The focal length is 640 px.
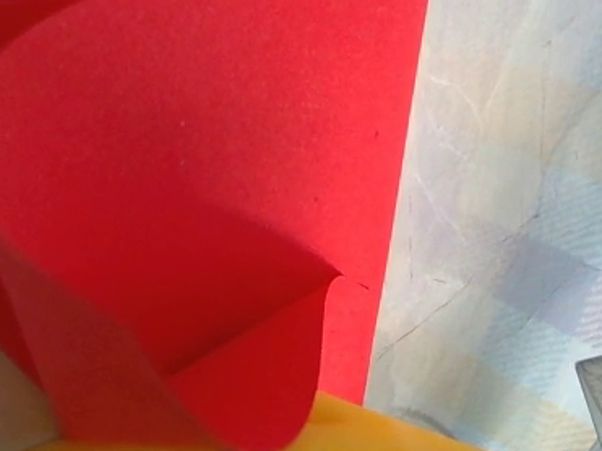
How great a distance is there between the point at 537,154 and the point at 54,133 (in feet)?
0.436

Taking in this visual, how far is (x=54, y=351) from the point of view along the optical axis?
0.068 metres

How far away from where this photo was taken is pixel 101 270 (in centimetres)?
7.1

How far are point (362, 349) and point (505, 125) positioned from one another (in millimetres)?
57

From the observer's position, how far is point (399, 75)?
0.322 feet

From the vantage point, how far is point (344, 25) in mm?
83

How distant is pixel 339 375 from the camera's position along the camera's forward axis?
4.75 inches

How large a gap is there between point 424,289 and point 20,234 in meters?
0.097

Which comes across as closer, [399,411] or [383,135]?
[383,135]

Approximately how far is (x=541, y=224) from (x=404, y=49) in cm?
11.2

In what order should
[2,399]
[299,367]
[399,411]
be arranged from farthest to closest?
[399,411] → [299,367] → [2,399]

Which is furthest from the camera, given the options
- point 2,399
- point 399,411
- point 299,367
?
point 399,411

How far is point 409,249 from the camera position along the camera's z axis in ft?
0.415

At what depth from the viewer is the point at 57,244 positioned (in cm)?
6.5

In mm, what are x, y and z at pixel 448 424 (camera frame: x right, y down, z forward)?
(43, 59, 200)

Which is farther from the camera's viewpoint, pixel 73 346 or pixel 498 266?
pixel 498 266

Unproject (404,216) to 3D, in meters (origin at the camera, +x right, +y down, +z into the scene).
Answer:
(0.019, -0.002, 0.119)

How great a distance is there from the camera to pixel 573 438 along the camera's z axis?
46.0 cm

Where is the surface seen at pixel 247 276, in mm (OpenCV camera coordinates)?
(-8, 7, 91)

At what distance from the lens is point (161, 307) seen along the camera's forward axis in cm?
8.1

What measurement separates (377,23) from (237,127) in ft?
0.087

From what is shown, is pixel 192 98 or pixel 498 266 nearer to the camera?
pixel 192 98
